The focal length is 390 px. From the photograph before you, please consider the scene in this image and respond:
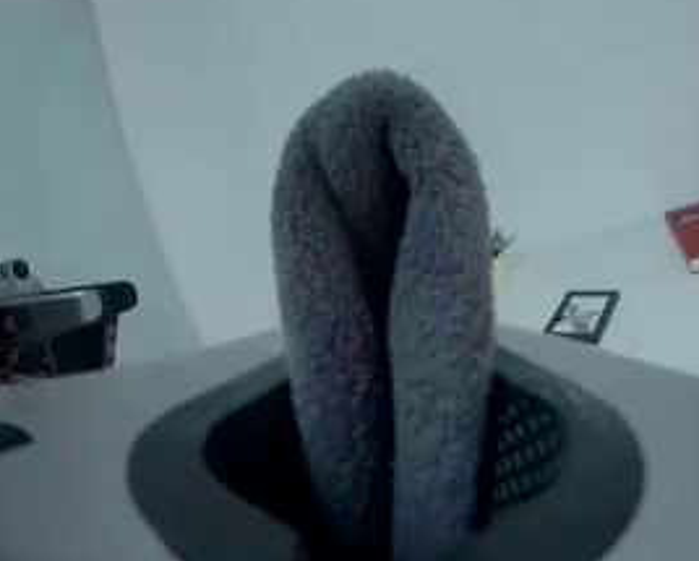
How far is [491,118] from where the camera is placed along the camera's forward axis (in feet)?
3.025

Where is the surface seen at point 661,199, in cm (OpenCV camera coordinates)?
(75.5, -13.9, 78.8)

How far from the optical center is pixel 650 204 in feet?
2.657

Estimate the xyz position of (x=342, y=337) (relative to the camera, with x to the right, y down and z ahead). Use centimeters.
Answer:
(-0.1, 0.9, 6.6)

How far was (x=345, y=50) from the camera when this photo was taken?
41.29 inches

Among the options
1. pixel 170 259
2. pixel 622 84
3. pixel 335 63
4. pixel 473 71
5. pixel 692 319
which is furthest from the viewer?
pixel 170 259

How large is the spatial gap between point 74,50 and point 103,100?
24.4 cm

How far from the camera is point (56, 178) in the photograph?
1313 mm

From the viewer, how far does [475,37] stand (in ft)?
2.714

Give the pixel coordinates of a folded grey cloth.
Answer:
(387, 350)

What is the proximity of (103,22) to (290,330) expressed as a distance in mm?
1940

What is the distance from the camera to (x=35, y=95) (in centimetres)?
121.0

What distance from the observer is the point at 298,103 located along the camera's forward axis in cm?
124.6

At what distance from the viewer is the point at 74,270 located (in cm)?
138.7

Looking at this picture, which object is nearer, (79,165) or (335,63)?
(335,63)

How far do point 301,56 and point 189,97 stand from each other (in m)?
0.685

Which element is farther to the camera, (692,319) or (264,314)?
(264,314)

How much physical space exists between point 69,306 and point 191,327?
1.518 meters
